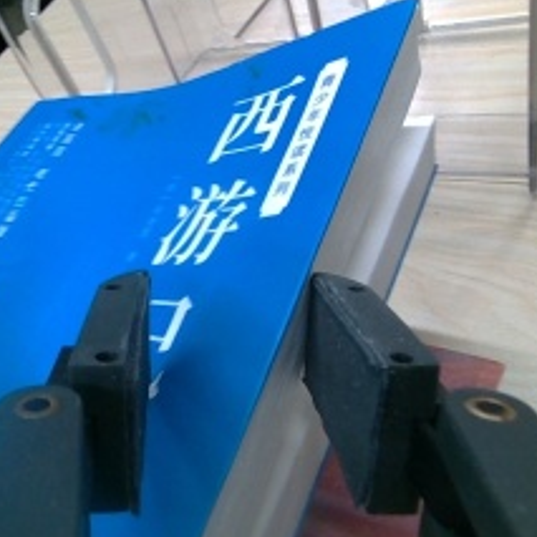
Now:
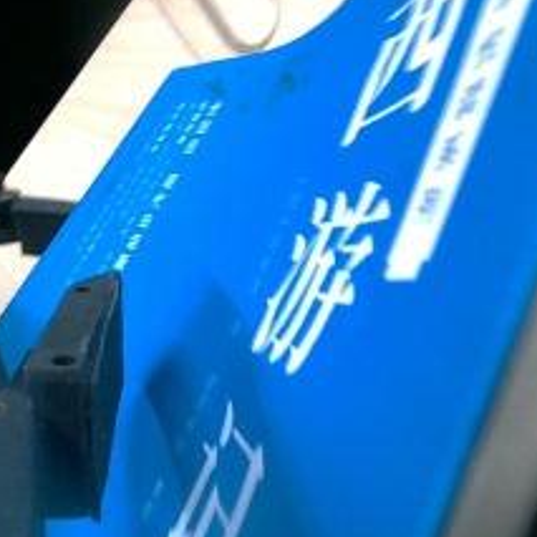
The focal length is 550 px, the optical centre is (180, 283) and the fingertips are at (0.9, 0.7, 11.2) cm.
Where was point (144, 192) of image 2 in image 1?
[18, 183]
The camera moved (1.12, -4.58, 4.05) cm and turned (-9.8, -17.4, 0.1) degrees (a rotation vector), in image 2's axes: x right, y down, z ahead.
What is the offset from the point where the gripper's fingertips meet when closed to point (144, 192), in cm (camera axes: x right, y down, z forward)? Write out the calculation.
In image 1: (18, 183)
Lens distortion: small
With the camera's turn undone = (18, 183) rotated by (9.8, 17.4, -0.1) degrees = (186, 88)
Disparity in y = 88 - 192 = -104 px
Pixels from centre = 88 - 283 = -195 px
Depth = (focal length * move down - pixels from centre * move ahead) / disparity = (550 * (-4.58) - (-195) * 4.05) / (-104) = (-2519 - (-789.75)) / (-104) = -1729.25 / (-104) = 16.6 cm
Right of the camera = (x - centre x) * depth / focal length = (144 - 180) * 16.6 / 550 = -1.1 cm
Down from the camera = (y - centre y) * depth / focal length = (192 - 283) * 16.6 / 550 = -2.7 cm
From the fingertips = (right, down, depth) - fingertips = (-1.1, -2.7, 16.6) - (0.9, 0.7, 11.2) = (-2.0, -3.4, 5.4) cm
Between the fingers? no
